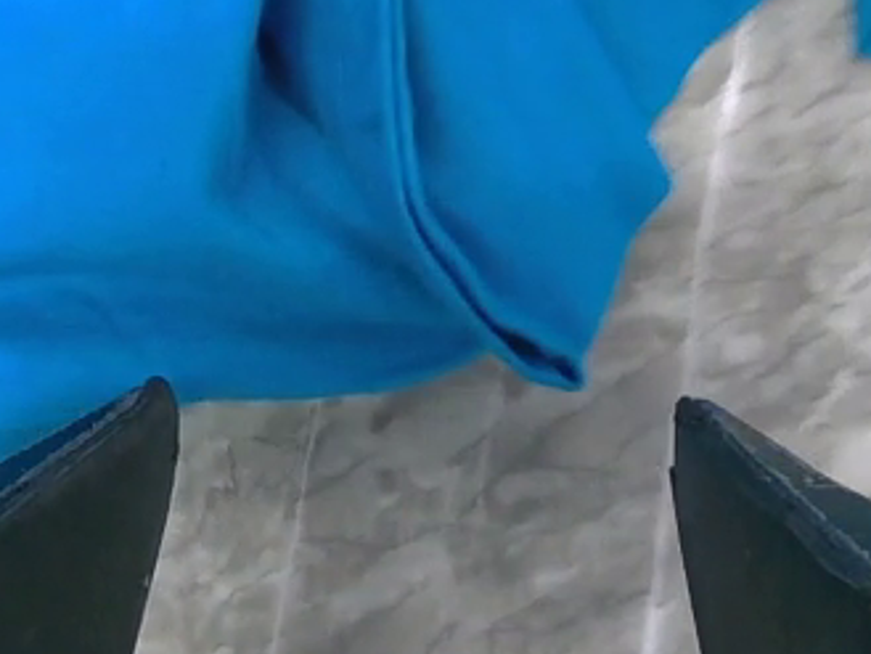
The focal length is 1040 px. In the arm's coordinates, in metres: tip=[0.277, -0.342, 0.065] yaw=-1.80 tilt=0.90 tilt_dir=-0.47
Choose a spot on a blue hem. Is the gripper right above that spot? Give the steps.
Blue hem: pixel (533, 345)
Spot straight below the gripper: (366, 386)
Error right in the image ≈ 0.028 m
Error up in the image ≈ 0.008 m
Image right, in the arm's axes = (cos(yaw), sin(yaw)) = (cos(-1.80), sin(-1.80)) = (-0.227, -0.974)
Image up, in the arm's axes = (-sin(yaw), cos(yaw)) = (0.974, -0.227)
Move = error right × image right + error up × image up = 0.028 × (-0.227, -0.974) + 0.008 × (0.974, -0.227) = (0.001, -0.029) m
Target = tip + move = (0.277, -0.342) + (0.001, -0.029) = (0.278, -0.371) m
Distance to move = √(0.001² + (-0.029)²) = 0.029 m
Lined up (within 0.02 m)? 0.029 ≥ 0.02, so no
